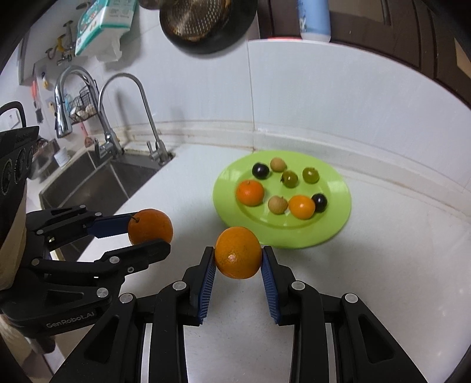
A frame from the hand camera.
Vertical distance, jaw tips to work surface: 3.4 inches
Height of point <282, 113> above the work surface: 3.6 inches
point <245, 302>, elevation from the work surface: 0.0 inches
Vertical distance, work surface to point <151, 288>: 0.0 inches
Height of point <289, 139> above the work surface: 1.6 inches
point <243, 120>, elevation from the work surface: 2.6 inches
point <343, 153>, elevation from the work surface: 1.3 inches
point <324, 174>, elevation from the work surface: 0.6 inches
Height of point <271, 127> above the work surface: 2.1 inches
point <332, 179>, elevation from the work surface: 0.7 inches
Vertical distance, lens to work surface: 8.0 inches
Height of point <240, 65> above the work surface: 7.6 inches
